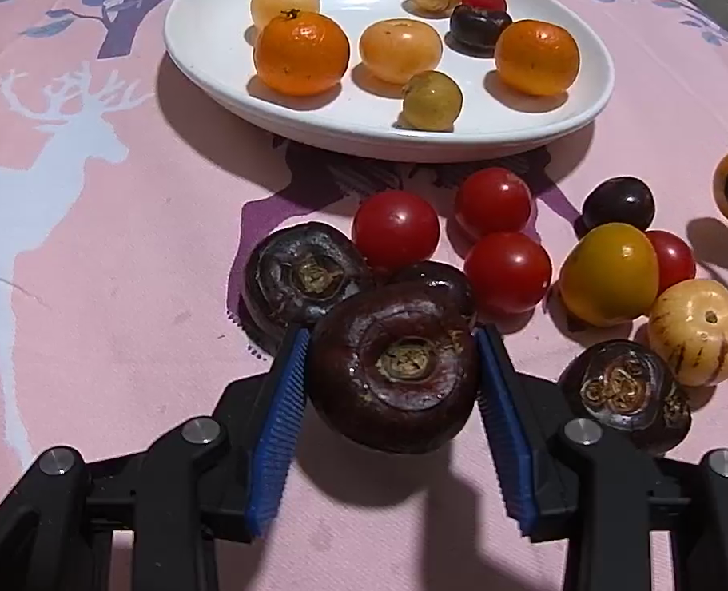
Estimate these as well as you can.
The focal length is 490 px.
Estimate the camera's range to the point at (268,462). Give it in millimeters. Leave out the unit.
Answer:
83
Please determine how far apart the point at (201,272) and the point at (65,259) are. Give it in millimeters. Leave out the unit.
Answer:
57
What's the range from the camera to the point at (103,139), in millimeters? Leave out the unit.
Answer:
207
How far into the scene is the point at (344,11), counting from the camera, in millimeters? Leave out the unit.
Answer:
292
